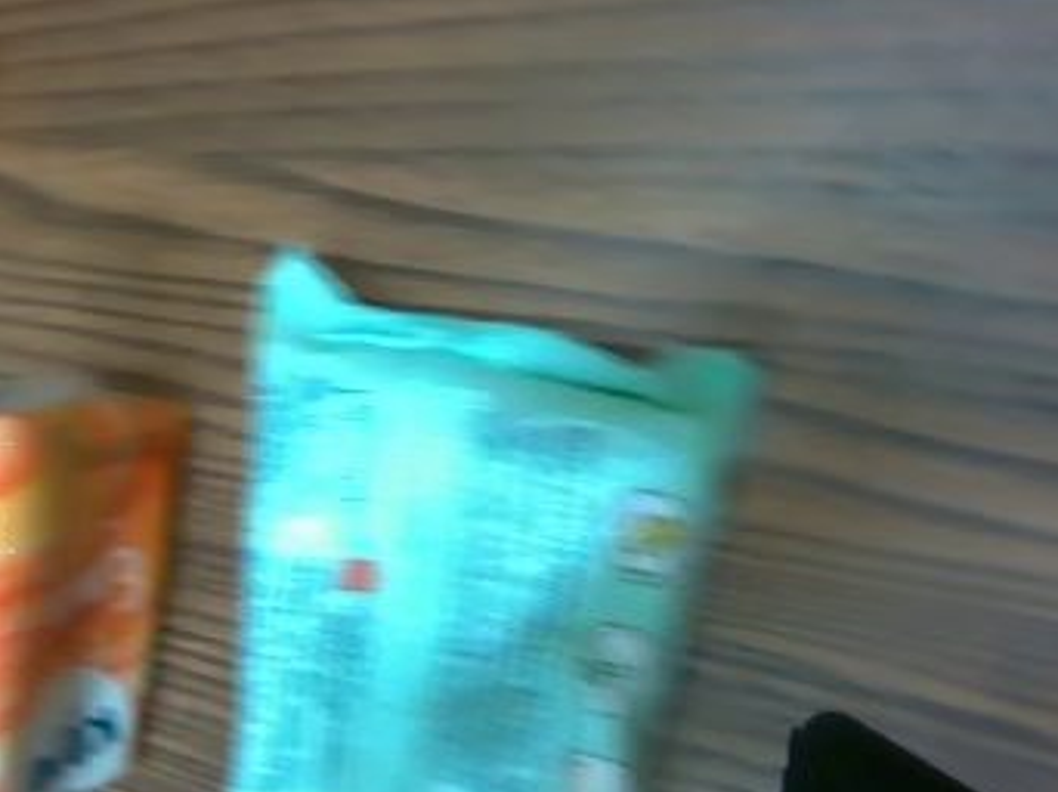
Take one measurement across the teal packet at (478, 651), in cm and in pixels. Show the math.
Actual size ≈ 6.5 cm
Opposite edges: (244, 600), (664, 693)
Size in the image = √((664 − 244)² + (693 − 600)²) = 430 px
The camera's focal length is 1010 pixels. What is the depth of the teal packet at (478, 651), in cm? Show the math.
Distance from the camera = focal length × actual size / size in the image = 1010 × 6.5 / 430 = 15.3 cm
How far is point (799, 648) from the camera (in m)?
0.155
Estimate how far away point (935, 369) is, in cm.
14.7
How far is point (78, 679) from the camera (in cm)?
18.1
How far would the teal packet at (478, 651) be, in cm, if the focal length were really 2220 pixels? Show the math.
Distance from the camera = focal length × actual size / size in the image = 2220 × 6.5 / 430 = 33.6 cm
